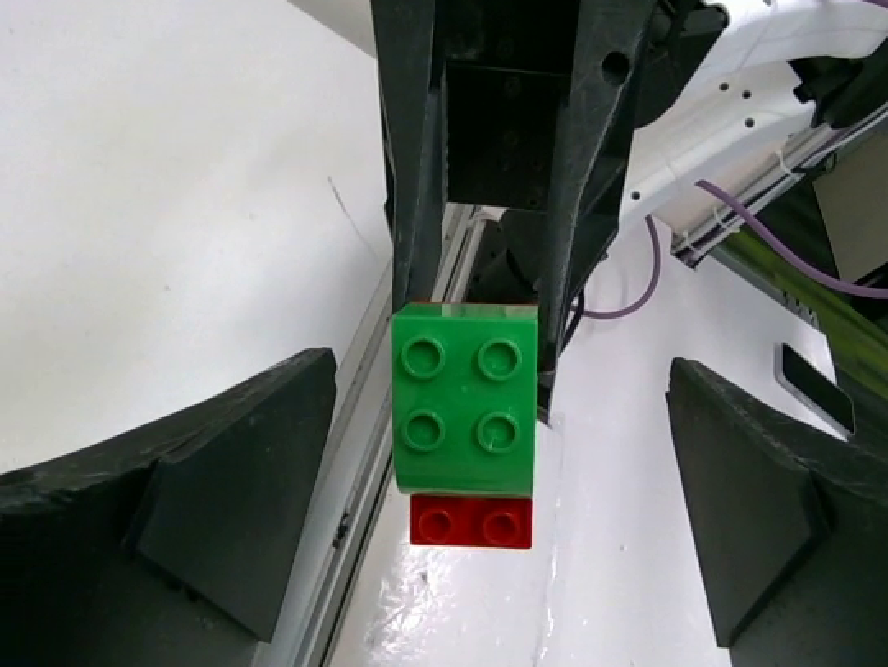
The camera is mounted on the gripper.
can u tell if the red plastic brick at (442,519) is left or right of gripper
Left, judging by the image.
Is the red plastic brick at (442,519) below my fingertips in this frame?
Yes.
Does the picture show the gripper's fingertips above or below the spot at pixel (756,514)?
The gripper's fingertips appear above the spot at pixel (756,514) in the picture.
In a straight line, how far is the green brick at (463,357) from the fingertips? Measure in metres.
I'd put it at 0.013 m.
